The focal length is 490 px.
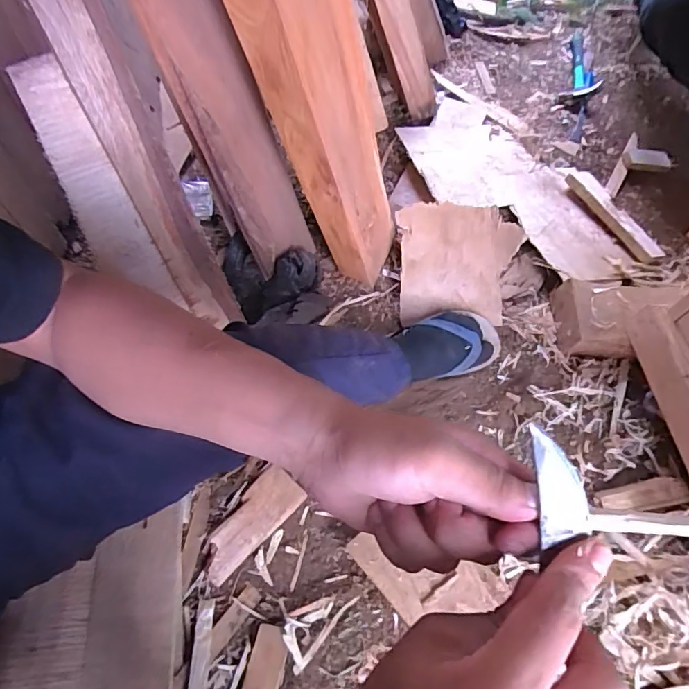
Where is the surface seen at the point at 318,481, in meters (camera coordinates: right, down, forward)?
(-0.013, 0.070, 0.248)

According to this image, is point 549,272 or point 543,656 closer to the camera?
point 543,656

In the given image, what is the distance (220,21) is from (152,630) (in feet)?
2.152

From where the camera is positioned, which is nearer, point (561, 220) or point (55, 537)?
point (55, 537)

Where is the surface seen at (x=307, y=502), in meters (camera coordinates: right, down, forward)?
(-0.053, 0.227, 0.697)

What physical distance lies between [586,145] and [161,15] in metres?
0.969

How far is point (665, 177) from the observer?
107.3 cm

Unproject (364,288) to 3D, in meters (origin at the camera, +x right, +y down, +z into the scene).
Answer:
(0.036, -0.099, 0.851)

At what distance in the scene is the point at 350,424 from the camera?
9.28 inches

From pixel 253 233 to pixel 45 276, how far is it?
1.472 feet

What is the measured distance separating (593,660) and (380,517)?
10.4 centimetres

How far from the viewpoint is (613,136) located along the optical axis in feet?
3.769

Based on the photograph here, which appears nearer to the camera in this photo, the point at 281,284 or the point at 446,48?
the point at 281,284

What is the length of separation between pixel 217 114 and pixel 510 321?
0.551 m

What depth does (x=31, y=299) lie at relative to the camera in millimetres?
291

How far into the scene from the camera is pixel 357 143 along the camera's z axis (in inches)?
27.35

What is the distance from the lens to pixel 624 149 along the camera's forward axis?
1093 millimetres

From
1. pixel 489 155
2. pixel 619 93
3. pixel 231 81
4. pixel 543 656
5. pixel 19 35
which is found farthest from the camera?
pixel 619 93

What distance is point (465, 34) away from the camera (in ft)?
4.224

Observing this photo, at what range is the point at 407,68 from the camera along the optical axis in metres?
0.991

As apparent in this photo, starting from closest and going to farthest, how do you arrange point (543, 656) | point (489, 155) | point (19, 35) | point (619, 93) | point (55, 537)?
point (543, 656), point (55, 537), point (19, 35), point (489, 155), point (619, 93)

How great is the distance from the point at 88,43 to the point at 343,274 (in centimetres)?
50.2

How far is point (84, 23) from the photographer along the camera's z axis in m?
0.433
